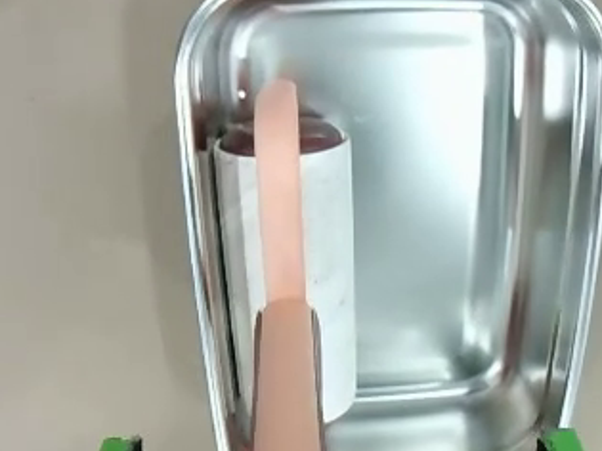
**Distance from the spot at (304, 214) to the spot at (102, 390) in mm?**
The distance is about 138 mm.

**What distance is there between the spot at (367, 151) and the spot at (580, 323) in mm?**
They're about 97 mm apart.

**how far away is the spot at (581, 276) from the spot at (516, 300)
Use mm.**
That's roughly 55 mm.

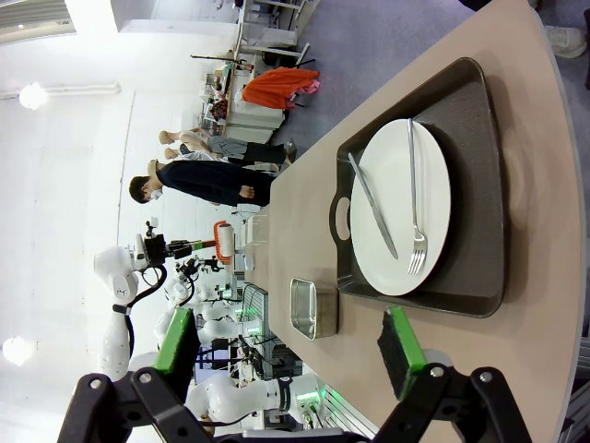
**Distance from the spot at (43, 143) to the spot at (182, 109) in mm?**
The distance is about 2154 mm.

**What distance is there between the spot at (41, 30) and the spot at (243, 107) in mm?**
They're about 3281 mm apart.

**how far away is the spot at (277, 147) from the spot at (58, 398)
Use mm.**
That's roughly 4877 mm.

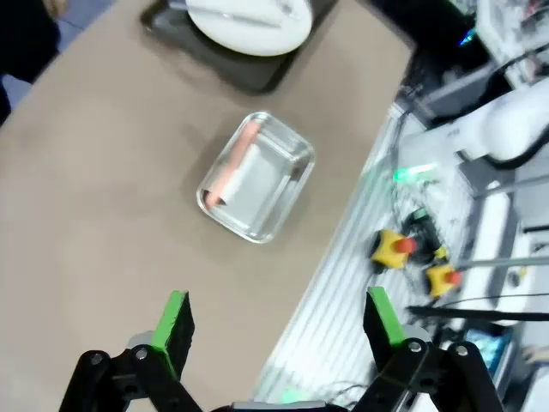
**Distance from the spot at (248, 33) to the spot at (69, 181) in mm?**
The distance is about 405 mm.

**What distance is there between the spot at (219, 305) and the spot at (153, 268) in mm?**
They're about 116 mm apart.

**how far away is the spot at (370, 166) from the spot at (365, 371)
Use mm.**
That's roughly 538 mm.

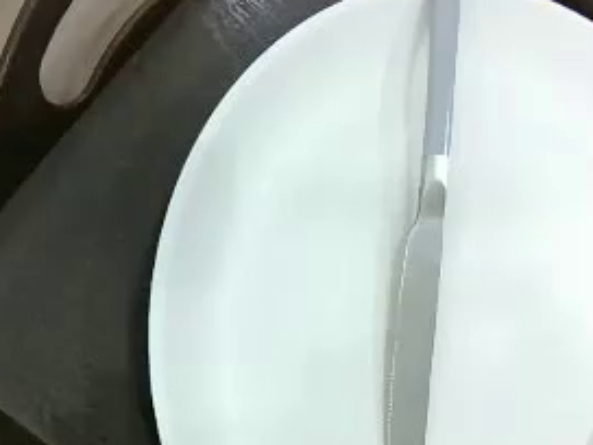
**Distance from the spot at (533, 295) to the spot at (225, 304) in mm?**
The distance is about 112 mm.

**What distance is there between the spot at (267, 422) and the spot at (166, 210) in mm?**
They're about 74 mm apart.

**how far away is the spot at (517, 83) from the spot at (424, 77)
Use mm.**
That's roughly 40 mm.

